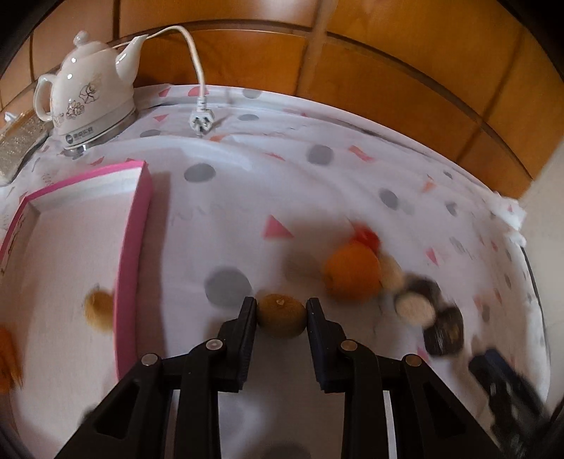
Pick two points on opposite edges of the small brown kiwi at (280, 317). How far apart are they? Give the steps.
True size ≈ 2.4 cm
Edges: (280, 293), (280, 338)
Apparent size = 338 - 293 = 45 px
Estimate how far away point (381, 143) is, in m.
0.307
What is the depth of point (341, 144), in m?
0.277
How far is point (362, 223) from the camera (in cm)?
20.3
